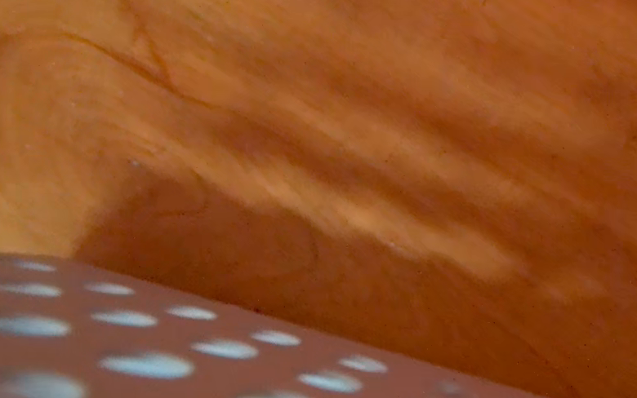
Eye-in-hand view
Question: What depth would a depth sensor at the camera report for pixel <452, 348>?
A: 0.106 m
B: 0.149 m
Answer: A

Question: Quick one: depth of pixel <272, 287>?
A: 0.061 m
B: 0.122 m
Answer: B

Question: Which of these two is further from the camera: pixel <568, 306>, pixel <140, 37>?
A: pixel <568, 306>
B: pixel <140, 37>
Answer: B

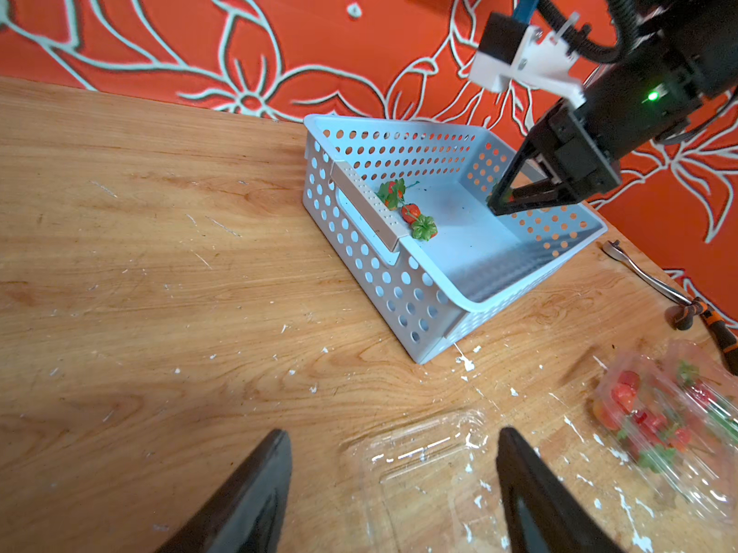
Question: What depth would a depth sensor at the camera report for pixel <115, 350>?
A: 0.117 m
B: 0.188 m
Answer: B

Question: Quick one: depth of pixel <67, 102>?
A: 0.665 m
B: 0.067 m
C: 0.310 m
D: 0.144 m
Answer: C

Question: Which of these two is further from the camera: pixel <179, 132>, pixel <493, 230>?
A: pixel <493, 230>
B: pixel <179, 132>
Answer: A

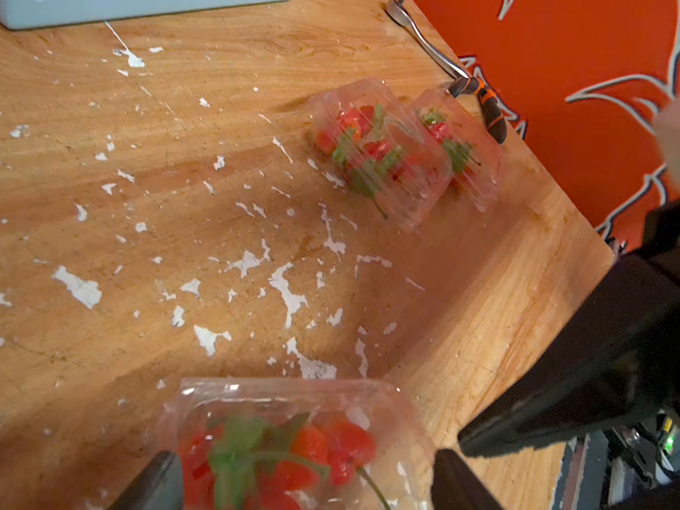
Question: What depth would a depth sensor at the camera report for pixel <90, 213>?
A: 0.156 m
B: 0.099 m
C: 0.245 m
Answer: A

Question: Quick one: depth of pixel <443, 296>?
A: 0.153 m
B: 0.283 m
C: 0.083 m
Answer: B

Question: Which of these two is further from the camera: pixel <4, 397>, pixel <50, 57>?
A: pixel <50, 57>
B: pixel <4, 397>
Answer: A

